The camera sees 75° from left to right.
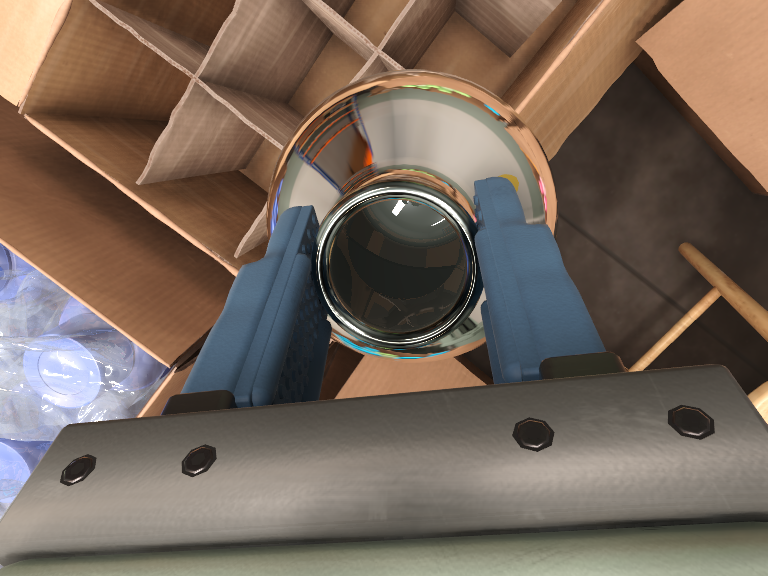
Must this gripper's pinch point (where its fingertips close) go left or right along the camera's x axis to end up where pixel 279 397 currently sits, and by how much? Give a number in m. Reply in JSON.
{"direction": "left", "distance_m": 0.026}

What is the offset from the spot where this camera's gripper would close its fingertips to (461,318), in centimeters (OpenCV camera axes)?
(1.6, 2.5, -1.9)

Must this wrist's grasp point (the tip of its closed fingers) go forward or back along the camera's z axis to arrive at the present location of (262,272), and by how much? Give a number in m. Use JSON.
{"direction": "back", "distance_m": 0.033}

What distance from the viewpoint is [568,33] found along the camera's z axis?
0.465m

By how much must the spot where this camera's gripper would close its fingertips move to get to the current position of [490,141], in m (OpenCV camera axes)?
(0.030, -0.031, 0.010)

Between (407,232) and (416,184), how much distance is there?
0.980 feet

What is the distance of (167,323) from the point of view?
0.489 metres

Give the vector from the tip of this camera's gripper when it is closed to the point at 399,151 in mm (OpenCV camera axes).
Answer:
(0, -27, 6)

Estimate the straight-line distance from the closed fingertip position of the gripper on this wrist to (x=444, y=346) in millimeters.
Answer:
54

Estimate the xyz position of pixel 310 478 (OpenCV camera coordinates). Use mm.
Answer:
(-9, 23, 60)

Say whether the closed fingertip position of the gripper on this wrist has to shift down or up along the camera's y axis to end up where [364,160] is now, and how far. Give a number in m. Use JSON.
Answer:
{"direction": "up", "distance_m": 0.024}

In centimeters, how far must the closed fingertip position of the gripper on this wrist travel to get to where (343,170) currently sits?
3.0

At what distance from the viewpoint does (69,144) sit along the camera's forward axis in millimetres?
508

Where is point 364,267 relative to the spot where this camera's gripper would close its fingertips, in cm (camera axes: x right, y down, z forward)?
(-1.7, 0.4, 17.0)

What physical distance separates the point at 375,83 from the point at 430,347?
0.315 ft

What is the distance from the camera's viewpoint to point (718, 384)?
6.1 cm

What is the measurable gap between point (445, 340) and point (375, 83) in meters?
0.094

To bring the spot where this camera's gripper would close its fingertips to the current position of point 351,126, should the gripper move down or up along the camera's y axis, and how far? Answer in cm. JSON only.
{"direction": "up", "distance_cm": 3.7}

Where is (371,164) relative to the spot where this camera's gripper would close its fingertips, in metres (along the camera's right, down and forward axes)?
(-0.009, -0.023, 0.006)

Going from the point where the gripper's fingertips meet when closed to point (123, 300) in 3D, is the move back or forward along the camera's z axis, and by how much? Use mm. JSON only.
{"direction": "forward", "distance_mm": 322}
